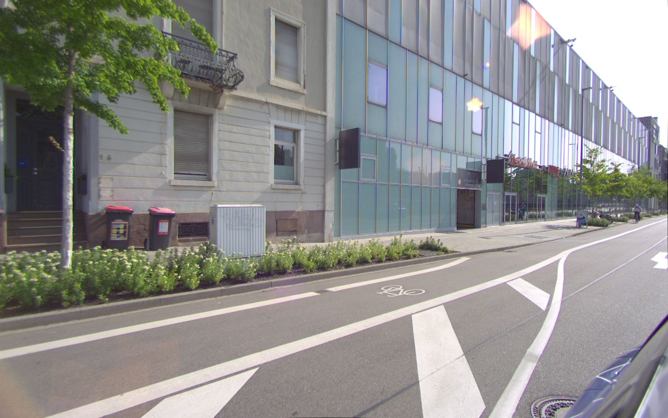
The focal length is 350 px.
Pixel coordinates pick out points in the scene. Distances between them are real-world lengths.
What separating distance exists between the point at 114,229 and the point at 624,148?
71224mm

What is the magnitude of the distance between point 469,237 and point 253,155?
36.3 ft

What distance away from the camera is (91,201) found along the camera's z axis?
8630 millimetres

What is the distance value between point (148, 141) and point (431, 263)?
8.48 meters

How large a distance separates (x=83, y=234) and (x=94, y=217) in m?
0.51

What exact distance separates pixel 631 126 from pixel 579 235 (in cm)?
5718

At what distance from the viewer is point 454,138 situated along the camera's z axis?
67.5 feet

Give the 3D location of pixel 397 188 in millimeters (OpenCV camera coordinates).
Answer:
(3343, -760, 17049)

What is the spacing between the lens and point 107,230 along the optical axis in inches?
339

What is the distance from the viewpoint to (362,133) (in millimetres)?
15432

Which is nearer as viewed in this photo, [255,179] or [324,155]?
[255,179]

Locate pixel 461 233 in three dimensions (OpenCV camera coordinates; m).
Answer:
(6.92, 1.45, 18.08)

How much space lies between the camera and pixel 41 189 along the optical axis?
9042mm

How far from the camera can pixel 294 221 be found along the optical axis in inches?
500

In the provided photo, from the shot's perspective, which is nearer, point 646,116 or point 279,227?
point 279,227

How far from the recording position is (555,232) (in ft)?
67.9

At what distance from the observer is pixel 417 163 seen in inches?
714

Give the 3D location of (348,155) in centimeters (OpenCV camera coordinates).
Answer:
(76, -189, 1375)

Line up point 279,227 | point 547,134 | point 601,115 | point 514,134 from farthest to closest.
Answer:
point 601,115, point 547,134, point 514,134, point 279,227

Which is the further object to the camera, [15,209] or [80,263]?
[15,209]

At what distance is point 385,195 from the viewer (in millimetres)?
16471

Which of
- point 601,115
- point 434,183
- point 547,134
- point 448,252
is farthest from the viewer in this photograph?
point 601,115

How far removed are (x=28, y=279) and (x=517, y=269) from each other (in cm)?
968
